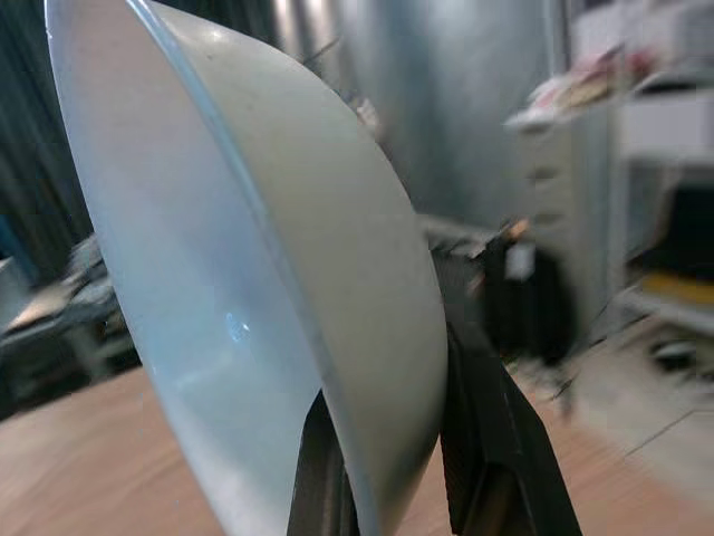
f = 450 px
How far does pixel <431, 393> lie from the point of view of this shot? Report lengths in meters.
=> Close to 0.07 meters.
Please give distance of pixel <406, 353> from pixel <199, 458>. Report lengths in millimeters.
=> That's roughly 140 millimeters.
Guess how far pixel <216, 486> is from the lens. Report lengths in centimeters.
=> 16 centimeters from the camera.
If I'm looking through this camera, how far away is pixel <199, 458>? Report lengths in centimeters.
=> Somewhere near 17 centimeters.
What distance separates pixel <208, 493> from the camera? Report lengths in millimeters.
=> The depth is 165 millimeters.
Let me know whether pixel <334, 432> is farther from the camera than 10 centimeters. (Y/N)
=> N
